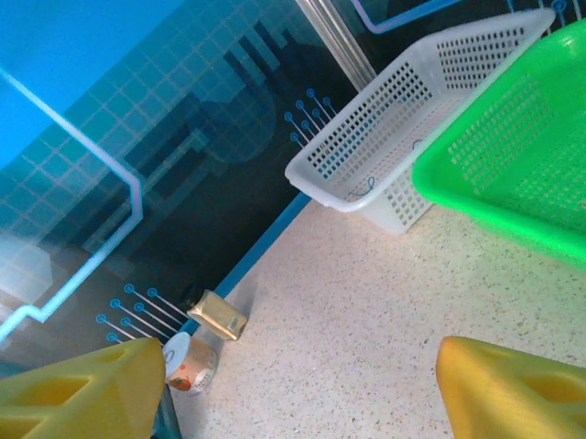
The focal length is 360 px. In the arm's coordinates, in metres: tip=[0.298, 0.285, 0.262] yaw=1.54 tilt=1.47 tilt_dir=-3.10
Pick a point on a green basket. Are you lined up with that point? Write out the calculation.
Green basket: pixel (513, 155)
Spot straight below the gripper: below the picture
Offset right in the picture ≈ 0.149 m
Offset up in the picture ≈ 0.332 m
Picture right, in the arm's axes = (cos(yaw), sin(yaw)) = (cos(1.54), sin(1.54)) = (0.031, 1.000)
Picture up, in the arm's axes = (-sin(yaw), cos(yaw)) = (-1.000, 0.031)
Move = offset right × picture right + offset up × picture up = 0.149 × (0.031, 1.000) + 0.332 × (-1.000, 0.031) = (-0.327, 0.159) m
Target = tip + move = (0.298, 0.285) + (-0.327, 0.159) = (-0.029, 0.444) m
Distance to move = √((-0.327)² + 0.159²) = 0.364 m
Lined up (within 0.02 m)? 0.364 ≥ 0.02, so no
